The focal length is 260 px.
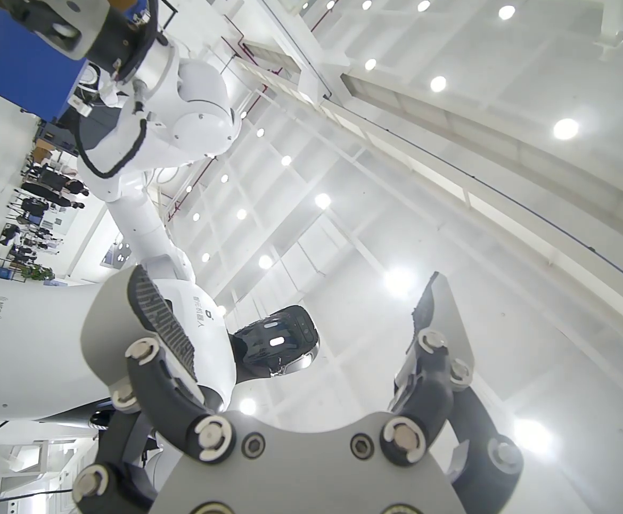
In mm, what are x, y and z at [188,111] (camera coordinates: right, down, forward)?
(-141, -167, 289)

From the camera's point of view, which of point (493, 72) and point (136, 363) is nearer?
point (136, 363)

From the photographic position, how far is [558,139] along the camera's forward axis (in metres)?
2.81

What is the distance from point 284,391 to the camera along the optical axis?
4.29 metres

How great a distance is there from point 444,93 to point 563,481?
16.964 ft

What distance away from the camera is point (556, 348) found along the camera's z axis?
2615 millimetres

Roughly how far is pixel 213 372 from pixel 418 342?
18.27 inches

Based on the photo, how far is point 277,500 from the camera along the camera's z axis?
0.154ft

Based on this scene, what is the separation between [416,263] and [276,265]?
297.3 centimetres

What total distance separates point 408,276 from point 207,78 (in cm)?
399.9

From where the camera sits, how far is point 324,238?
5.14 m

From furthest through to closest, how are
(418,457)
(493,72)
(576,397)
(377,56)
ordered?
(377,56) → (493,72) → (576,397) → (418,457)

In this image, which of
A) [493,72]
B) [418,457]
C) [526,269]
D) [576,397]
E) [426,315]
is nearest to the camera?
[418,457]

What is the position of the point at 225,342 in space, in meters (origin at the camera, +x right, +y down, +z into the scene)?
(-0.179, 0.179, 0.519)

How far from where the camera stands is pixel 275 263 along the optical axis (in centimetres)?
575.3

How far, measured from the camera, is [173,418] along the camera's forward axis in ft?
0.21

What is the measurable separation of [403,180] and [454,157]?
85.2 cm

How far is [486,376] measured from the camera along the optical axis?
2.91 m

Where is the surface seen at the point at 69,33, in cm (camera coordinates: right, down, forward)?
(-20.6, -19.2, 19.5)

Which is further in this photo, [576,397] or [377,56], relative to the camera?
[377,56]

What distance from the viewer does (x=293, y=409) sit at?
160.74 inches

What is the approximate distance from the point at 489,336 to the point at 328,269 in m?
2.70

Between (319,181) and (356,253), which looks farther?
(319,181)
